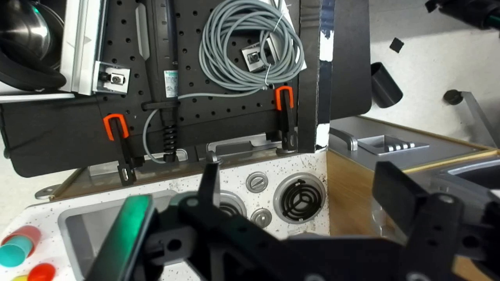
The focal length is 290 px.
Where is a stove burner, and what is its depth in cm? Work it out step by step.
Pixel: (301, 197)
Opposite edges: (290, 219), (310, 185)
Size in the image = √((310 − 290)² + (219 − 185)²) = 39 px
Actual size ≈ 9.5 cm
Distance = focal length × actual size ÷ size in the image = 290 × 9.5 ÷ 39 = 70.6 cm
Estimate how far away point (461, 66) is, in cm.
139.5
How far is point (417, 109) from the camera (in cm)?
139.8
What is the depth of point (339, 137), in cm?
70.1
